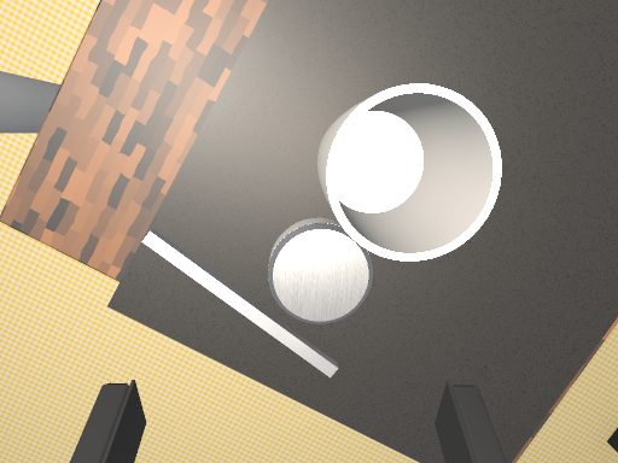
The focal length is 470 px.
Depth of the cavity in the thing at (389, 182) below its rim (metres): 0.127
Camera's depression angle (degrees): 78
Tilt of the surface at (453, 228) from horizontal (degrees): 90
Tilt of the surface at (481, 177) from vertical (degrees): 0
